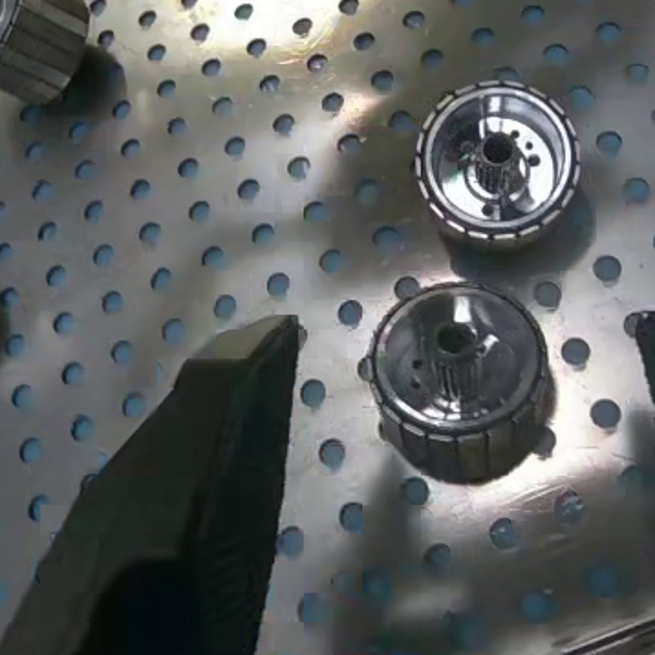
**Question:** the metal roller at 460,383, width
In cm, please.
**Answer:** My estimate is 3.6cm.

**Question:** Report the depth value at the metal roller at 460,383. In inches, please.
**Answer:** Depth: 5.9in.

